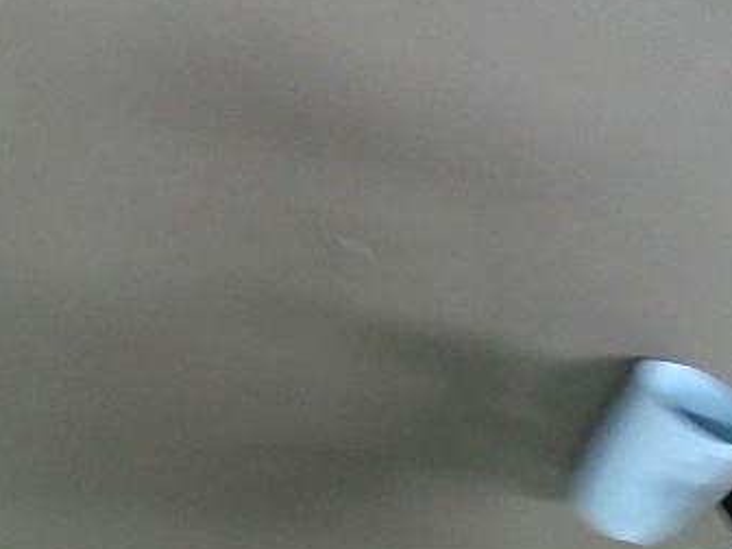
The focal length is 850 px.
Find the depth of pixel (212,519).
Pixel (212,519) sits about 21.0 in away.

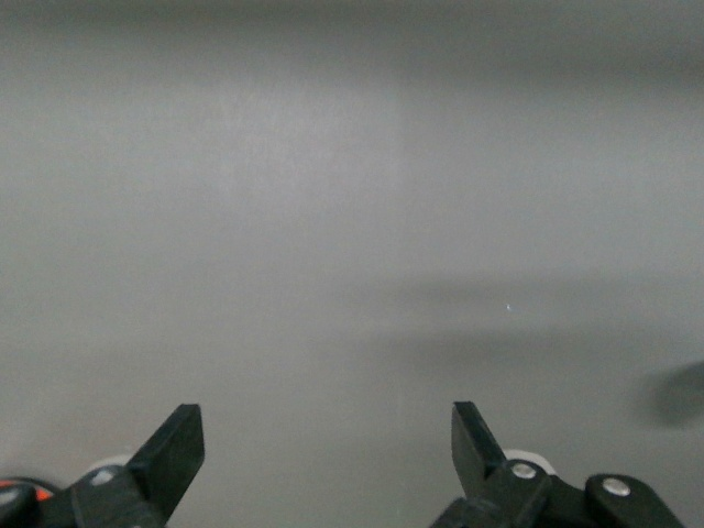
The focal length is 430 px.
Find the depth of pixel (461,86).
Pixel (461,86) sits about 19.4 in away.

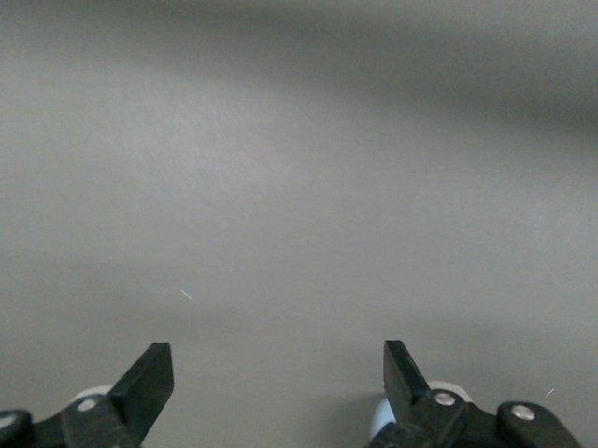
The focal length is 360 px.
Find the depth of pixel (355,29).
Pixel (355,29) sits about 16.8 in away.

